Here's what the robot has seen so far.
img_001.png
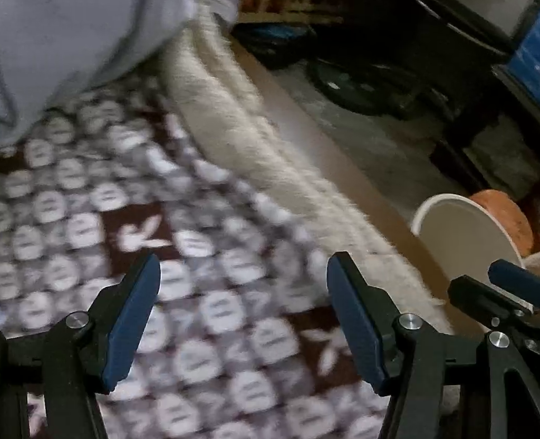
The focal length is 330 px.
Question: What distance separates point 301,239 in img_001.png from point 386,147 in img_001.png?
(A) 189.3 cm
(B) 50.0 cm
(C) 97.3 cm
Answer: C

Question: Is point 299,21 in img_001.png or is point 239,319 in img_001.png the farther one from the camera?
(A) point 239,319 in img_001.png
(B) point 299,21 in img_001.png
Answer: B

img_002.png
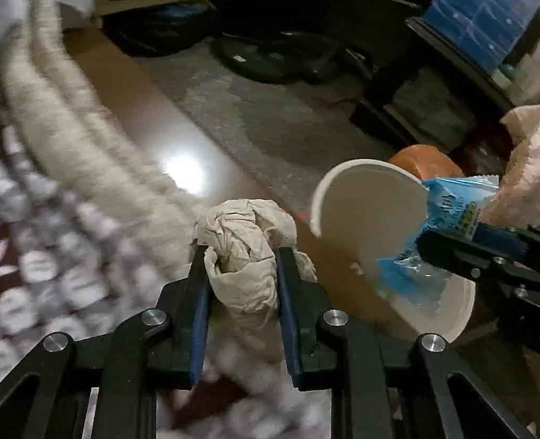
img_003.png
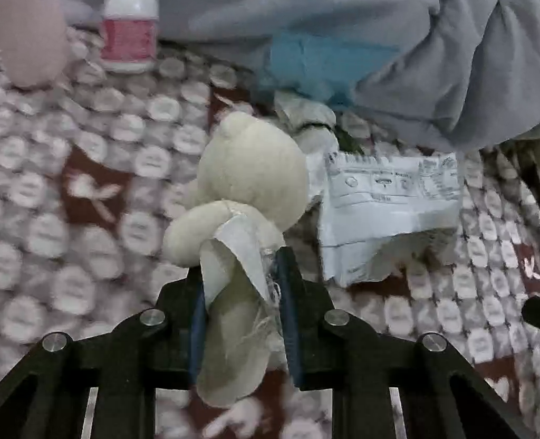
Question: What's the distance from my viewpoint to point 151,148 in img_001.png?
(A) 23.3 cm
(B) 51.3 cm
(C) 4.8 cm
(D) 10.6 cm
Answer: A

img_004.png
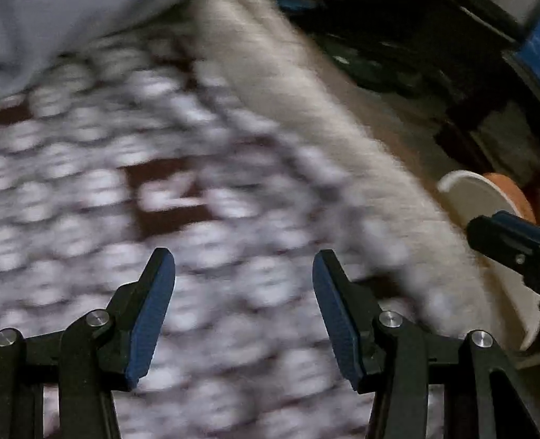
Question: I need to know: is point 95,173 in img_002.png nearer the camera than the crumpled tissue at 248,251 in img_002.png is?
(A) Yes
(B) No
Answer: B

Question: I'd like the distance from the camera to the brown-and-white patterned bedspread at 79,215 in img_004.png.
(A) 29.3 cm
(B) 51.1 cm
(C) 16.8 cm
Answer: C

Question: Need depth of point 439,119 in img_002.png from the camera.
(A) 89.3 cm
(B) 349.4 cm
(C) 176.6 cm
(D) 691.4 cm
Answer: A

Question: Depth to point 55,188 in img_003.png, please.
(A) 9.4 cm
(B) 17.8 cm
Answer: B

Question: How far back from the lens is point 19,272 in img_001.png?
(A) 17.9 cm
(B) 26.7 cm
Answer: A

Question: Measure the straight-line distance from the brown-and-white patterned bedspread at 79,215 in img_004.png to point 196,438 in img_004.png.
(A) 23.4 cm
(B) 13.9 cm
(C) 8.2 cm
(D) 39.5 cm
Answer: B

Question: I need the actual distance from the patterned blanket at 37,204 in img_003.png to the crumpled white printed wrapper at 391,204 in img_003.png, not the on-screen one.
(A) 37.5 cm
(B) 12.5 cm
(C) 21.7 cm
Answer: C

